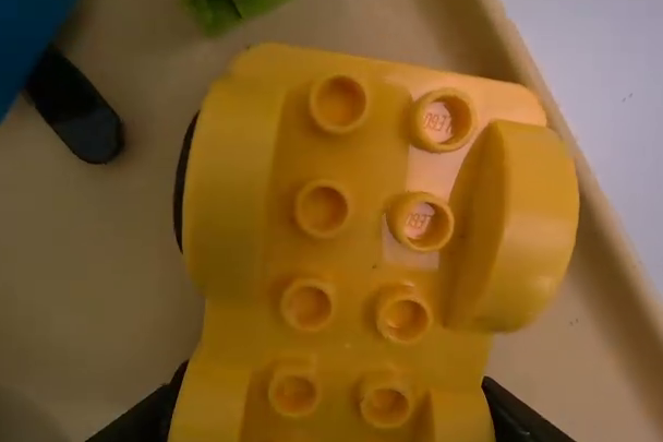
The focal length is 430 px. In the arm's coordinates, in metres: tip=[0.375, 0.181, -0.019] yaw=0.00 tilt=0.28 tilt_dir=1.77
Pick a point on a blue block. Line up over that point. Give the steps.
Blue block: pixel (10, 44)
Where the gripper would land: (325, 404)
Gap right in the picture ≈ -0.050 m
Gap up in the picture ≈ 0.072 m
Picture right, in the arm's axes = (cos(yaw), sin(yaw)) = (cos(0.00), sin(0.00)) = (1.000, 0.000)
Picture up, in the arm's axes = (-sin(yaw), cos(yaw)) = (0.000, 1.000)
Move = gap right · picture right + gap up · picture up = -0.050 · (1.000, 0.000) + 0.072 · (0.000, 1.000) = (-0.050, 0.072) m
Goal = tip + move = (0.375, 0.181) + (-0.050, 0.072) = (0.325, 0.253) m
Length of the move = √((-0.050)² + 0.072²) = 0.088 m
Lined up before moving (within 0.02 m)? 0.088 ≥ 0.02, so no
